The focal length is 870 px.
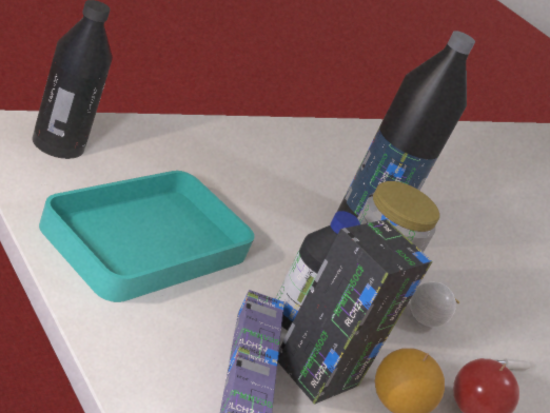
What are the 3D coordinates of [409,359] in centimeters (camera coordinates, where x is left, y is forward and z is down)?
(-14.2, 91.5, 16.2)

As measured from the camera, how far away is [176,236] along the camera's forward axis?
1050 mm

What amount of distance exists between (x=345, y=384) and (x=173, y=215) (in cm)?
31.2

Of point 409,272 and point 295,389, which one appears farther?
point 295,389

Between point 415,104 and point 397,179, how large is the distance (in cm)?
10.6

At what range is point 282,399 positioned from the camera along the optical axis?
35.23 inches

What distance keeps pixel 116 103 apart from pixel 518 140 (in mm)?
1560

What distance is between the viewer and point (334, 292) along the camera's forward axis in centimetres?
86.4

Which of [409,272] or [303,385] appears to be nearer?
[409,272]

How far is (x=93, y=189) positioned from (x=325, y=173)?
1.406 ft

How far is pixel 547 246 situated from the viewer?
1407mm

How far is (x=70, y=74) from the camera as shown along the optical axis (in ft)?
3.395

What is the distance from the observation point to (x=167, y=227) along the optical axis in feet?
3.472

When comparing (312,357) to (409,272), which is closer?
(409,272)

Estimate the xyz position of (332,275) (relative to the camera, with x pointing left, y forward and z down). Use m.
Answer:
(-0.057, 0.863, 0.069)

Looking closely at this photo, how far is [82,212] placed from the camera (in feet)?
3.347

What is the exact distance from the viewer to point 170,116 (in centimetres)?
129.2

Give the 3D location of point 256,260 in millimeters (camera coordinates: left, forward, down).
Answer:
(23, 1076, 67)

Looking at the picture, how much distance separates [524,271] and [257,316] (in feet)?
1.805

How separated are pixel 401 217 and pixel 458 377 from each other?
189 millimetres

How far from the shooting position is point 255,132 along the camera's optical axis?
53.23 inches
